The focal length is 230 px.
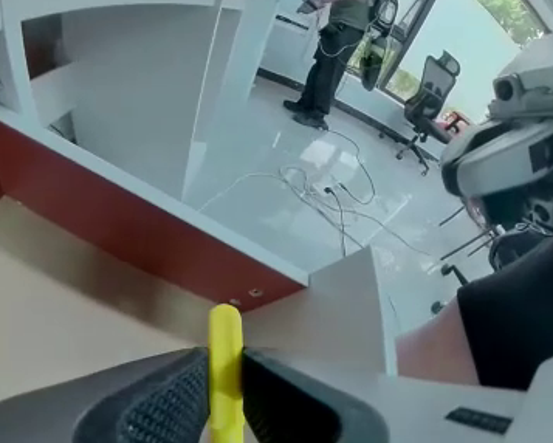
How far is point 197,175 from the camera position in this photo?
1032 mm

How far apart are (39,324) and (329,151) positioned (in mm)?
1892

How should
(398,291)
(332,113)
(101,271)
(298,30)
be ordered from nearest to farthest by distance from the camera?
1. (101,271)
2. (398,291)
3. (298,30)
4. (332,113)

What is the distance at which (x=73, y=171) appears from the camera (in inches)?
4.34

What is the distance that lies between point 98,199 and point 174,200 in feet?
0.18

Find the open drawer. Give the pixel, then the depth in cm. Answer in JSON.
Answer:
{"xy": [14, 322], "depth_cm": 10.4}

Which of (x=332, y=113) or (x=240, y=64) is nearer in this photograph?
(x=240, y=64)

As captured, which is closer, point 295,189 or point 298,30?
point 295,189

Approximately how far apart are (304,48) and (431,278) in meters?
2.51

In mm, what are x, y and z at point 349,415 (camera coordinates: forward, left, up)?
(53, -22, -52)

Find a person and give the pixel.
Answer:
(344, 10)

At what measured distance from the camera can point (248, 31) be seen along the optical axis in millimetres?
1130

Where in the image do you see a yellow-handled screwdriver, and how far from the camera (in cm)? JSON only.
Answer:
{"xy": [226, 403], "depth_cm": 9.5}

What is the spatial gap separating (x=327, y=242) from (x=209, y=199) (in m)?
0.59

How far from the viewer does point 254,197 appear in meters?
1.11

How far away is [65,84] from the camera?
0.48 meters

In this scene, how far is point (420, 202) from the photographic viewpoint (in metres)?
2.05

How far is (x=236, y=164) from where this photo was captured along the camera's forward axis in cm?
121.1

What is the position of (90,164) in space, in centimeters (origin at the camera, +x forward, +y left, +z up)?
(11.1, 10.9, 3.6)

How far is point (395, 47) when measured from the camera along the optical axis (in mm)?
2726
